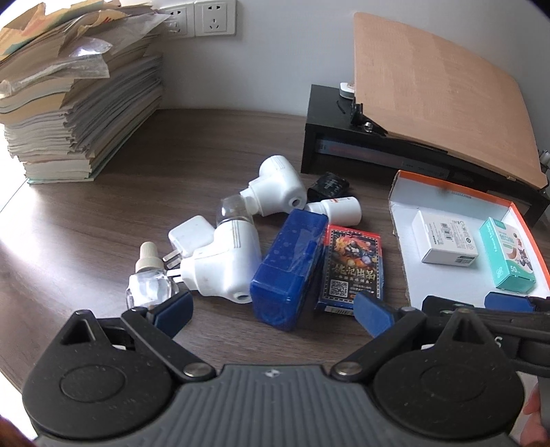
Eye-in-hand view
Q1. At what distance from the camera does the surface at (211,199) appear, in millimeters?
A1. 304

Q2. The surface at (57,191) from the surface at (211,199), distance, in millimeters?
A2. 288

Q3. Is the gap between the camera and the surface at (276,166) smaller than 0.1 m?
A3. No

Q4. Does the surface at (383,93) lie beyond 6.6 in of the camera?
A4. Yes

